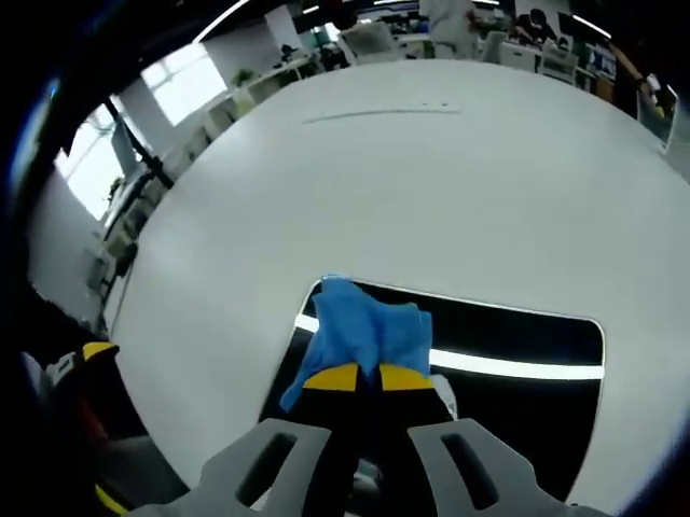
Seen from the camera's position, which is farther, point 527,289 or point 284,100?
point 284,100

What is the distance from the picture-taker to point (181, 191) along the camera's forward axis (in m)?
0.421

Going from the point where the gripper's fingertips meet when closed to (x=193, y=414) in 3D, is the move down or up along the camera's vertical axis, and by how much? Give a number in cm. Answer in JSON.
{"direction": "down", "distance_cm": 8.8}

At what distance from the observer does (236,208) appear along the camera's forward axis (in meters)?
0.274

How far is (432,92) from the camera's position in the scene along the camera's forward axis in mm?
338

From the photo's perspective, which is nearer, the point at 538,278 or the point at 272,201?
the point at 538,278

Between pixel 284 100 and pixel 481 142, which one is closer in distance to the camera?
pixel 481 142

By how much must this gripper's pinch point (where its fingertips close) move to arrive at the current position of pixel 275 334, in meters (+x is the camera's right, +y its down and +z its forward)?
(-0.075, 0.000, 0.035)

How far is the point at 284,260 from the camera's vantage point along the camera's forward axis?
20.0cm

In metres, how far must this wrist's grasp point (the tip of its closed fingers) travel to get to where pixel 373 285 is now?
0.050

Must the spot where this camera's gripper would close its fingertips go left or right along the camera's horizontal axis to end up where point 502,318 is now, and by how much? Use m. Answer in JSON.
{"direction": "right", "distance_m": 0.083}

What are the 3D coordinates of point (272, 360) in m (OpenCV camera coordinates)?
(-0.064, 0.073, 0.152)

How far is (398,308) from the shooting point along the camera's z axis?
11.8 cm

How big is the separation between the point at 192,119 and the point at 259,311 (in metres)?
5.116

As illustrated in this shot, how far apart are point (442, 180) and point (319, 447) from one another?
22.5 cm

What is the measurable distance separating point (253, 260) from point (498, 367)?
0.226m

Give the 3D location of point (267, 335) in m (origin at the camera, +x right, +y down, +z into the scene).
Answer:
(-0.071, 0.057, 0.164)

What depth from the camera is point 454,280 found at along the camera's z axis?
0.149 metres

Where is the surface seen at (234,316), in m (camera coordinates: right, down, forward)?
(-0.112, 0.048, 0.182)

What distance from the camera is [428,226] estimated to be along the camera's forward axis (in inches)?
7.02

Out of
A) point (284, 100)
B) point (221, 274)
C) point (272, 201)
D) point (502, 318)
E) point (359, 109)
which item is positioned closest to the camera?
point (502, 318)

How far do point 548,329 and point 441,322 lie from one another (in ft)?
0.259

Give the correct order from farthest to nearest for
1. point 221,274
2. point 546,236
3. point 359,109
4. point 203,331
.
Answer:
point 359,109
point 221,274
point 203,331
point 546,236

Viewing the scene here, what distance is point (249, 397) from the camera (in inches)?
5.48

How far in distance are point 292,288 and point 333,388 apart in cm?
11.0

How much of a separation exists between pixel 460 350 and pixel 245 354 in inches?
6.35

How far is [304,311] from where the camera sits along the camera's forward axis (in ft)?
0.534
